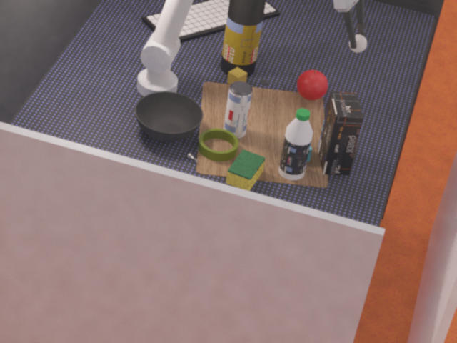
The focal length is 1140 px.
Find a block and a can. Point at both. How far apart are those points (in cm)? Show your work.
Block: at (236, 76), depth ≈ 279.4 cm
Can: at (238, 108), depth ≈ 259.3 cm
Difference in the image plane ≈ 9.0 cm
Depth difference = 279.4 - 259.3 = 20.1 cm
Straight-line distance = sqrt(difference in the image plane^2 + depth difference^2) = sqrt(9.0^2 + 20.1^2) = 22.0 cm
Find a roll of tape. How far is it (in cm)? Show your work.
Pixel: (216, 153)
Edge pixels: (198, 145), (238, 145)
Span in pixels = 238 - 198 = 40 px
Actual span ≈ 9.0 cm
Depth = focal length * actual span / span in pixels = 1140 * 9.0 / 40 = 256.5 cm
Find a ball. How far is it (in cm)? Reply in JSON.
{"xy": [360, 43], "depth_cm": 252.3}
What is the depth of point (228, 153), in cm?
258.0
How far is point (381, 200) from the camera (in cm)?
255.3
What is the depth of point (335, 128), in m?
2.510
